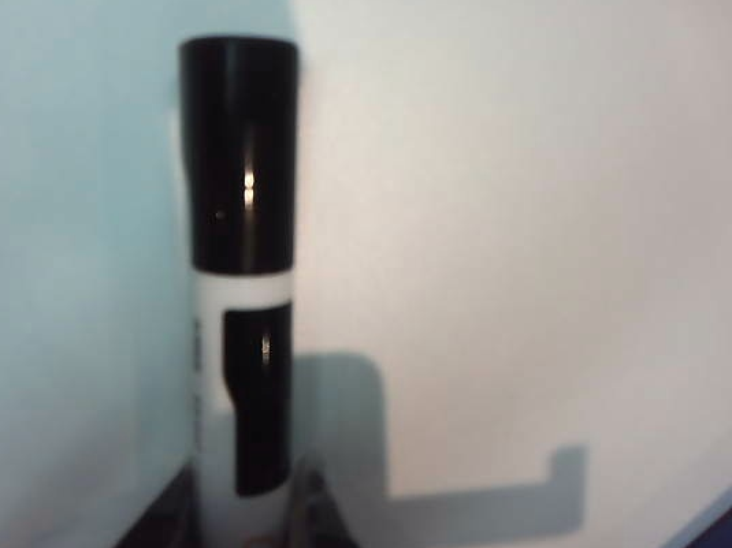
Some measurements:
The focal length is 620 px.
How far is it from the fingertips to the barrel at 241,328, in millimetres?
30 millimetres, roughly.

